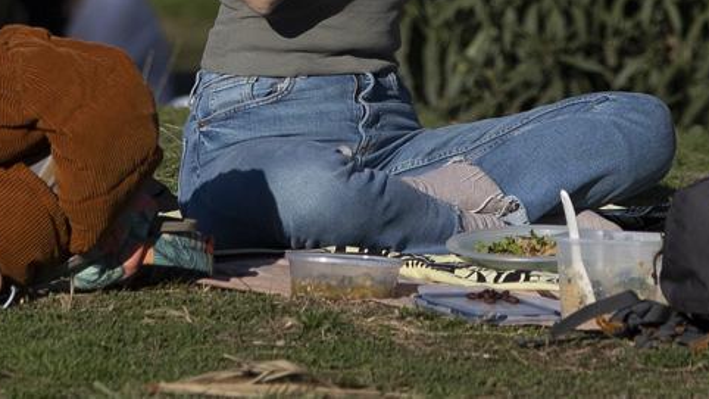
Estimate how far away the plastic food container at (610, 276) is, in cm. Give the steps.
Edge pixels: (558, 272), (658, 272)
Actual size ~ 19.6 cm
Size in pixels = 658 - 558 = 100 px
Focal length ~ 4520 px
Distance = focal length * actual size / size in pixels = 4520 * 19.6 / 100 = 885.9 cm
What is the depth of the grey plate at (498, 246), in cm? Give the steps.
Edge pixels: (447, 248), (557, 248)
Actual size ~ 23.1 cm
Size in pixels = 557 - 447 = 110 px
Distance = focal length * actual size / size in pixels = 4520 * 23.1 / 110 = 949.2 cm
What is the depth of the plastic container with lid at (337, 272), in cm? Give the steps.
Edge pixels: (288, 272), (400, 280)
Actual size ~ 22.9 cm
Size in pixels = sqrt((400 - 288)**2 + (280 - 272)**2) = 112 px
Distance = focal length * actual size / size in pixels = 4520 * 22.9 / 112 = 924.2 cm
